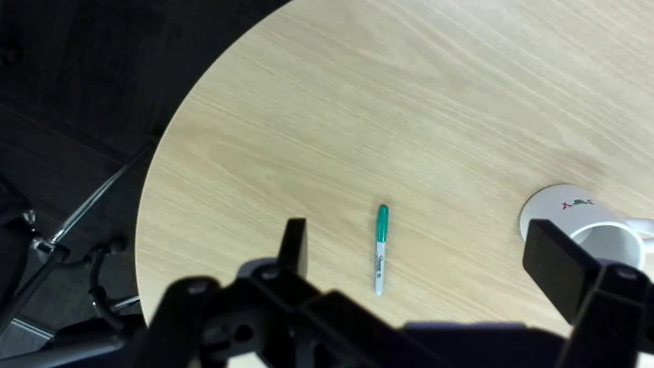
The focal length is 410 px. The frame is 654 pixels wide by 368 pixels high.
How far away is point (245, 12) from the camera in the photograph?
3.929 feet

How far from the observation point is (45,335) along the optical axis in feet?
5.290

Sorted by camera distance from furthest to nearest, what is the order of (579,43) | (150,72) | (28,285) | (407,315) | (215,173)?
1. (150,72)
2. (28,285)
3. (407,315)
4. (215,173)
5. (579,43)

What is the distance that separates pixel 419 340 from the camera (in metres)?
0.085

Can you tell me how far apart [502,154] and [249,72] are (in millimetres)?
327

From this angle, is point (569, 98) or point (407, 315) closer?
point (569, 98)

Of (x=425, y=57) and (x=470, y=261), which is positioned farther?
(x=470, y=261)

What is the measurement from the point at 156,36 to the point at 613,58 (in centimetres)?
119.1

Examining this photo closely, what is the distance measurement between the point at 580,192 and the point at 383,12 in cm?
31.7

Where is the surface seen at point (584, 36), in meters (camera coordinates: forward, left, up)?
(0.450, -0.290, 0.166)

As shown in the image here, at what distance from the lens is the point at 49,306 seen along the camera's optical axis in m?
1.577

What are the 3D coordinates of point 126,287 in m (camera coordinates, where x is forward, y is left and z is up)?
(1.524, 0.741, -0.385)

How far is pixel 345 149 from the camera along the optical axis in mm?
516

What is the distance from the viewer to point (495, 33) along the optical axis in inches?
18.02

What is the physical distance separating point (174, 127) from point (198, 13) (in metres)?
0.829

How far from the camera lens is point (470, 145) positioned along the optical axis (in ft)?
1.640

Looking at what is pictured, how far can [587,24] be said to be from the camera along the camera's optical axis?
44.6 cm

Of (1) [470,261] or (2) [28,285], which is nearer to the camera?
(1) [470,261]

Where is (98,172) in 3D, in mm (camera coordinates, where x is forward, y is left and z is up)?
(1399, 772, 40)

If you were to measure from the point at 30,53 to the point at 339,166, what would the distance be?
4.182 ft

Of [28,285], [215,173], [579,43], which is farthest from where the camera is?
[28,285]

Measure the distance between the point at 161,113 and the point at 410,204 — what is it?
3.430 feet

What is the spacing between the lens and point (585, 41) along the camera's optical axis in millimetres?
451
